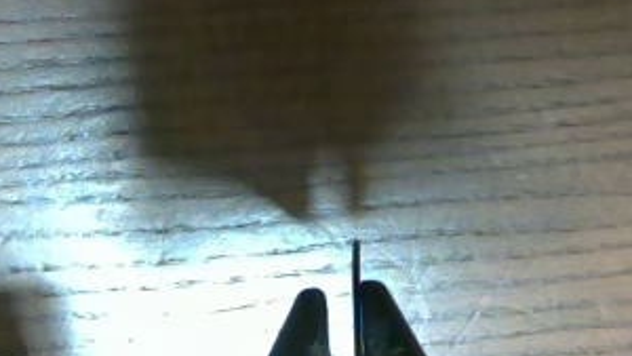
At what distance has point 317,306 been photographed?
0.289ft

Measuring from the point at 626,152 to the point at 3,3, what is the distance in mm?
99

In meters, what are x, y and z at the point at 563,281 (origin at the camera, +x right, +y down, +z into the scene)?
(0.043, 0.018, 0.120)

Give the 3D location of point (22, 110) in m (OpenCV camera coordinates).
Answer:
(-0.044, -0.010, 0.103)

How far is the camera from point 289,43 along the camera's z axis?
0.101m

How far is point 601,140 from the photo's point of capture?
0.110 metres

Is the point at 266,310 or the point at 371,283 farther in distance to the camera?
the point at 266,310

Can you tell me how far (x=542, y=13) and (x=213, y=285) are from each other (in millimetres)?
68

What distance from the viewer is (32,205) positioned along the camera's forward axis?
4.29 inches

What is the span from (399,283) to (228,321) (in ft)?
0.097

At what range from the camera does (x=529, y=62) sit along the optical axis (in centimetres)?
10.4

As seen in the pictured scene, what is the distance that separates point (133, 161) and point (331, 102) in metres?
0.032

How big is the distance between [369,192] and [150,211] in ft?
0.115

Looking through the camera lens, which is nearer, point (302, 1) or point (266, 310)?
point (302, 1)

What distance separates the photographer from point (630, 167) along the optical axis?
11.2 centimetres

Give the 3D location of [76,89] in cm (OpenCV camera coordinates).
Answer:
(-3.6, -1.3, 10.2)

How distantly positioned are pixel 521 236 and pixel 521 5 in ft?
0.128

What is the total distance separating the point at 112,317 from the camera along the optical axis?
118 mm

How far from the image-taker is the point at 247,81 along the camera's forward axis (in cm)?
10.3

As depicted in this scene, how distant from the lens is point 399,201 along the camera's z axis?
11.2 centimetres
